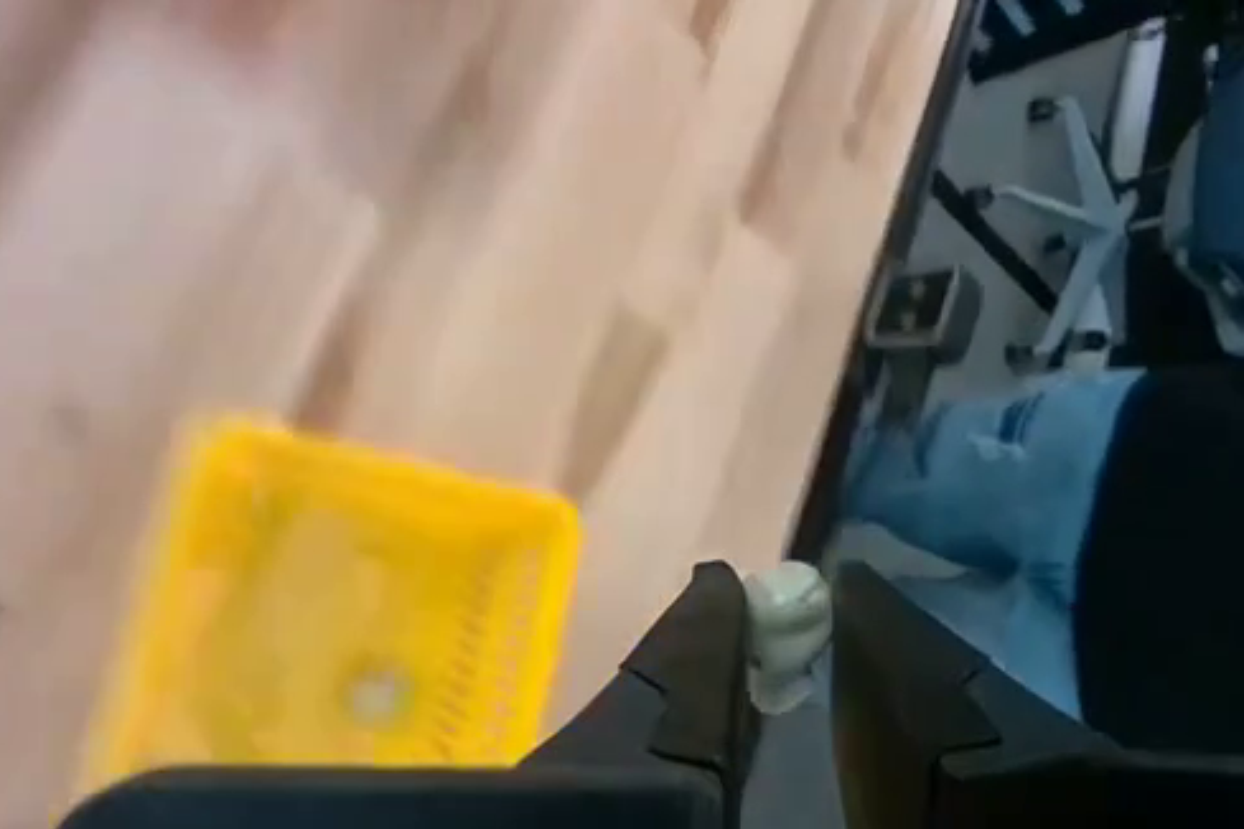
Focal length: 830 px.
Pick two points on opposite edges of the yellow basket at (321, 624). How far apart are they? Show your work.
Physical size ≈ 11.3 cm
Opposite edges: (142, 599), (548, 695)
Apparent size = sqrt((548 - 142)^2 + (695 - 599)^2) = 417 px
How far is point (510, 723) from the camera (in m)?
0.261
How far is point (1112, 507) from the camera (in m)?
0.614
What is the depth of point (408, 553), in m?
0.288
